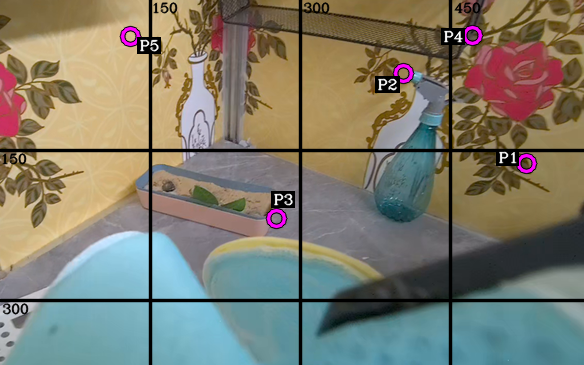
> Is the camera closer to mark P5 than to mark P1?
yes
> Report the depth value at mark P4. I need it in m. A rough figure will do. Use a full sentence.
In camera coordinates, mark P4 has a depth of 0.66 m.
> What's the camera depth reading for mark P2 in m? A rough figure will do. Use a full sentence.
The camera's distance to mark P2 comes out to 0.72 m.
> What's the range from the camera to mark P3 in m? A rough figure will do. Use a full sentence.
The range from the camera to mark P3 is 0.65 m.
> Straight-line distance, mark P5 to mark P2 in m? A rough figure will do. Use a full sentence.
A straight line from mark P5 to mark P2 would be 0.50 m long.
